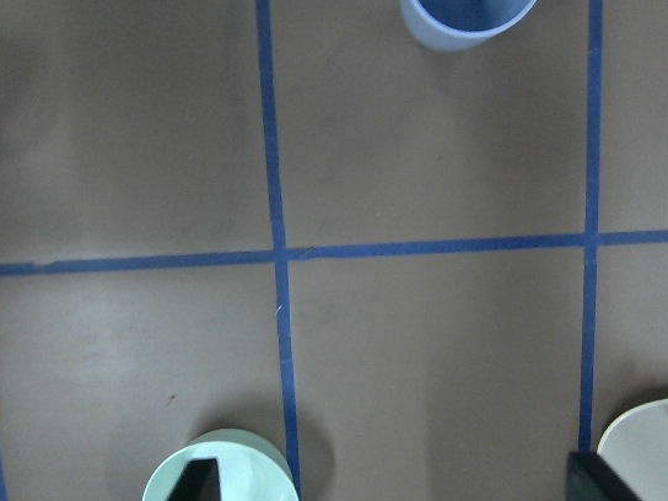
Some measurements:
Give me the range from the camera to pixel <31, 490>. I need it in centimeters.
Roughly 48.2 centimeters.
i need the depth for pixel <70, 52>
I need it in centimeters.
Roughly 42.5 centimeters.
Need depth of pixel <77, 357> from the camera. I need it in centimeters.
Roughly 46.3 centimeters.
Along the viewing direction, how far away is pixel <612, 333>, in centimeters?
Roughly 44.8 centimeters.
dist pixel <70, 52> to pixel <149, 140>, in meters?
Roughly 0.084 meters.
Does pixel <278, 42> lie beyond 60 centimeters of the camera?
No.
